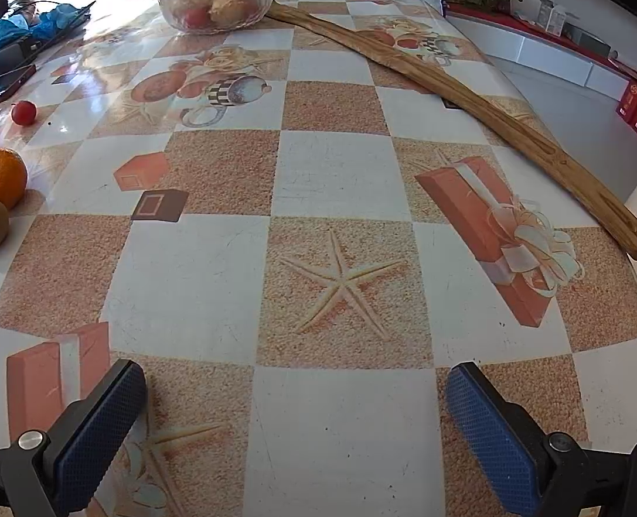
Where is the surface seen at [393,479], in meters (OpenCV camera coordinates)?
(0.024, 0.067, 0.093)

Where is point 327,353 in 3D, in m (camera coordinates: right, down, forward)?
(0.003, 0.032, 0.118)

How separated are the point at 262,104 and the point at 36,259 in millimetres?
156

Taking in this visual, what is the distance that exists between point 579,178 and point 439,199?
9.5cm

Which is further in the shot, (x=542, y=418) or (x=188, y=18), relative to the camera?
(x=188, y=18)

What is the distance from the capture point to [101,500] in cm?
8.0

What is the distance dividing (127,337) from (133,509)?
0.061 m

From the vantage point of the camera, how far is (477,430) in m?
0.086

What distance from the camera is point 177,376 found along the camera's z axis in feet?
0.357

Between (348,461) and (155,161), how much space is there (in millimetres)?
165

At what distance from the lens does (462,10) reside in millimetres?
1395

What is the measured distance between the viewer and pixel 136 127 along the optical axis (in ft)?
0.629

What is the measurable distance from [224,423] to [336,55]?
10.80 inches

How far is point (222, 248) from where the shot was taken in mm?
141

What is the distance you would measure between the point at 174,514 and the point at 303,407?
54 mm

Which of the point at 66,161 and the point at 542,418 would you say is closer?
the point at 542,418

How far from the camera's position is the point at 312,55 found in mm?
260

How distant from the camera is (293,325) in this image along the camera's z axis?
4.85 inches

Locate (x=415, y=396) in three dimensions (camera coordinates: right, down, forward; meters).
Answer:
(0.032, 0.045, 0.110)

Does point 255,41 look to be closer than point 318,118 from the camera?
No

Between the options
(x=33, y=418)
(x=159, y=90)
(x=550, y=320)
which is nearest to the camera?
(x=33, y=418)

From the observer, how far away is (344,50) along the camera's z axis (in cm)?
27.1

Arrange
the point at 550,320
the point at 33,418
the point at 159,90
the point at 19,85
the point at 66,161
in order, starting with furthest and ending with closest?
the point at 19,85, the point at 159,90, the point at 66,161, the point at 550,320, the point at 33,418
